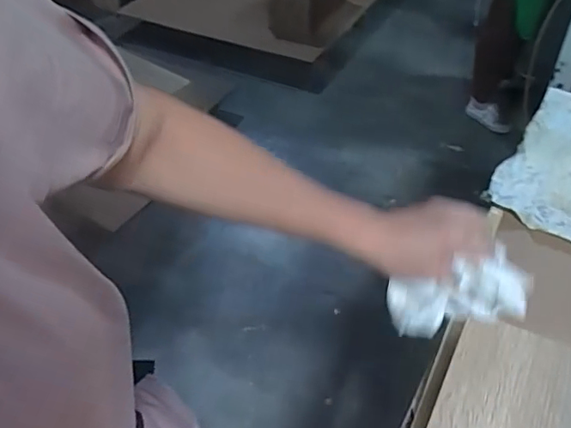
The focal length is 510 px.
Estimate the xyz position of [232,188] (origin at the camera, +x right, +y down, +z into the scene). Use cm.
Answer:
(-4.1, -2.1, 42.2)

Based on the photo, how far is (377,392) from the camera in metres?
1.343

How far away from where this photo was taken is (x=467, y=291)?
0.454 metres

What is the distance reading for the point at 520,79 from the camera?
203.8cm

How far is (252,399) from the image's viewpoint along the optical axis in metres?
1.450

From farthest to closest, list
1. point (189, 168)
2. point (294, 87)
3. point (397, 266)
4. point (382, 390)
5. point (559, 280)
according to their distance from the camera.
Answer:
point (294, 87) → point (382, 390) → point (559, 280) → point (397, 266) → point (189, 168)

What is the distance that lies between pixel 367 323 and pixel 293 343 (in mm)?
236

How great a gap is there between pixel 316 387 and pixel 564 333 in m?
1.033

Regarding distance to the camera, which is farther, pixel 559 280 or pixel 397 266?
pixel 559 280

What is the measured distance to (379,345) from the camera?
4.667 ft

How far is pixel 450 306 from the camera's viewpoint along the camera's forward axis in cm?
48.3

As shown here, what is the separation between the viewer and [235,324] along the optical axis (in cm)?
162.8

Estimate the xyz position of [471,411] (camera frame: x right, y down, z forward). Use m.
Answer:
(0.156, 0.166, 0.406)

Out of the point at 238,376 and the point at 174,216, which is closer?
the point at 238,376

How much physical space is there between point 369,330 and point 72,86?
1304mm

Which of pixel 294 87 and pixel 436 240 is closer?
pixel 436 240

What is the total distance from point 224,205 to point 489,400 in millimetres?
279

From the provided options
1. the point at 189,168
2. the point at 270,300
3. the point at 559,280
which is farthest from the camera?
the point at 270,300

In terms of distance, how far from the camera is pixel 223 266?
176.5 cm

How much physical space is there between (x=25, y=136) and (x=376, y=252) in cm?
28.4

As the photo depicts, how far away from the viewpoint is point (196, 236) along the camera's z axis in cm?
181.3

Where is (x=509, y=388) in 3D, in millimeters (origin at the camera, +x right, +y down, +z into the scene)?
(196, 153, 418)

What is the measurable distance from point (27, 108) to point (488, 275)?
1.205 ft
